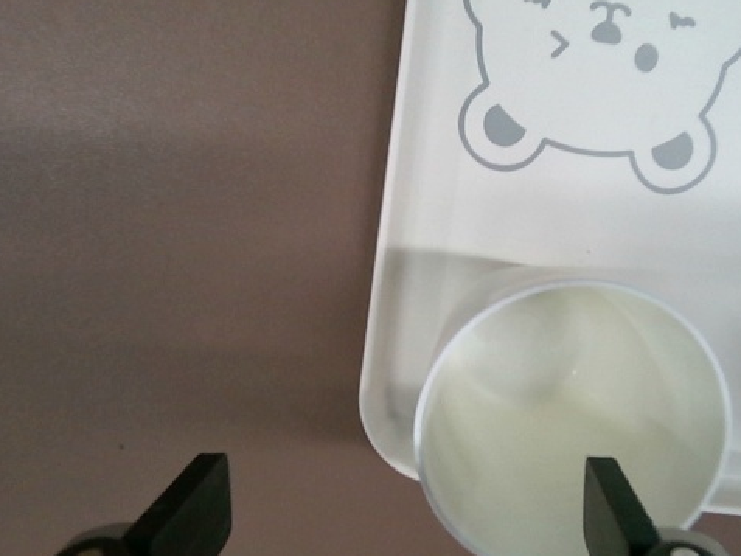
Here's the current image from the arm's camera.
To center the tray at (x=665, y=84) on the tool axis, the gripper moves 8.9 centimetres right and 12.0 centimetres up.
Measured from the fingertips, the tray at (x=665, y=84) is 16.1 centimetres away.
